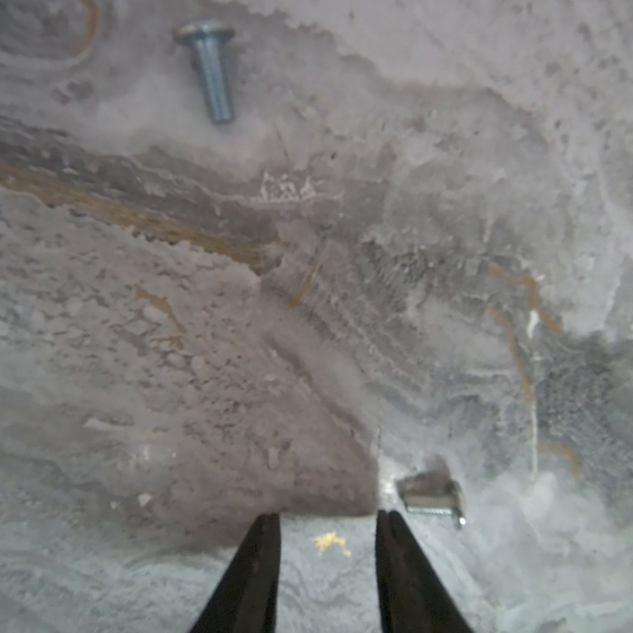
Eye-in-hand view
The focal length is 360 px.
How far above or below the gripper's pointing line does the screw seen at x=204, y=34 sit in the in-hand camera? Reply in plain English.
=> In gripper coordinates, the vertical delta from the gripper's pointing axis to the screw seen at x=204, y=34 is 10.4 cm up.
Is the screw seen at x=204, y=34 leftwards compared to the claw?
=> Yes.
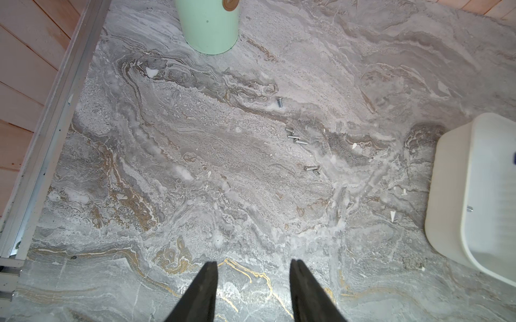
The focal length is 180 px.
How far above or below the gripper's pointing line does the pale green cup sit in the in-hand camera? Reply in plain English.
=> In gripper coordinates, the vertical delta from the gripper's pointing axis to the pale green cup is 15.0 cm up.
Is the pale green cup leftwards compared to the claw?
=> Yes.
